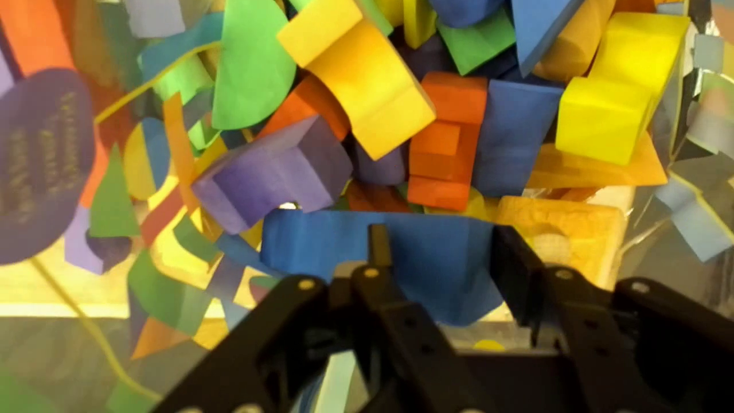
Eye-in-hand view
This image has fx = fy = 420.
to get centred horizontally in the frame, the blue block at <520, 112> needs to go left.
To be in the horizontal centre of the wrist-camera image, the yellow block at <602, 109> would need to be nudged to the left.
